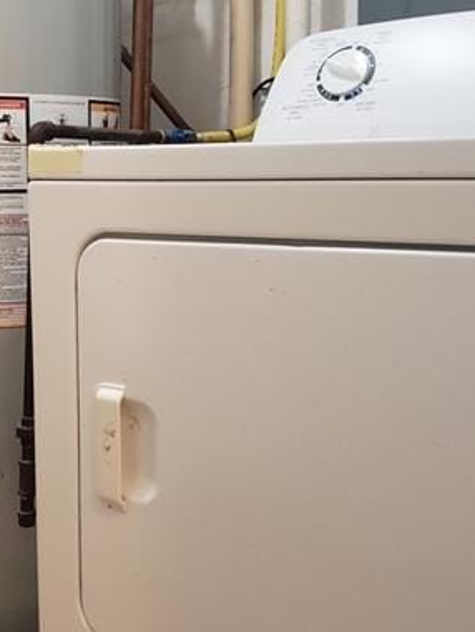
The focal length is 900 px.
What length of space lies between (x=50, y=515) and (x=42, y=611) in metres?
0.13

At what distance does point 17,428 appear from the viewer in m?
1.42

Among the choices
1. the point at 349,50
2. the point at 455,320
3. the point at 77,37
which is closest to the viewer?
the point at 455,320

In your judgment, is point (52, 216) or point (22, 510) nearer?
point (52, 216)

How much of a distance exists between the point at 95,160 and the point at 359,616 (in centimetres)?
53

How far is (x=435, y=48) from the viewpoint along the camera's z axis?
3.67 feet

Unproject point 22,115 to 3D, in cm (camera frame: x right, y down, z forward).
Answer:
(-34, -31, 136)

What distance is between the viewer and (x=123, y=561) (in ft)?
3.28

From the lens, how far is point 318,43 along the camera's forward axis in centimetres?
123

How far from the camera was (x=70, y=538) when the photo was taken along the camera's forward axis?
1.03 metres

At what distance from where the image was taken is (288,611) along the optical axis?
2.98 feet

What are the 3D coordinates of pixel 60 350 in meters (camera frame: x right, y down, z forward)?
(-0.20, 0.04, 1.02)

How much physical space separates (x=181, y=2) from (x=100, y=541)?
1.22 meters

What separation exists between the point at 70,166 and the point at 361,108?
0.39 metres

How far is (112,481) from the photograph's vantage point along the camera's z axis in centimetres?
98

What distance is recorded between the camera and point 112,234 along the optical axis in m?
0.96

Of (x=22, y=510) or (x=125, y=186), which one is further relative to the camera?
(x=22, y=510)

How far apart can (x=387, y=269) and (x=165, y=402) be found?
284 millimetres

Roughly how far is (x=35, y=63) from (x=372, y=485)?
873mm

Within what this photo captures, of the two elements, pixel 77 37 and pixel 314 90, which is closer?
pixel 314 90

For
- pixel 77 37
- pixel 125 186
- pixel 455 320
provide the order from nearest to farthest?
1. pixel 455 320
2. pixel 125 186
3. pixel 77 37

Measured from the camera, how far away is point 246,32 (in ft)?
5.40

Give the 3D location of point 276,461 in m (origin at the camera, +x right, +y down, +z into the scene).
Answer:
(0.04, 0.14, 0.89)
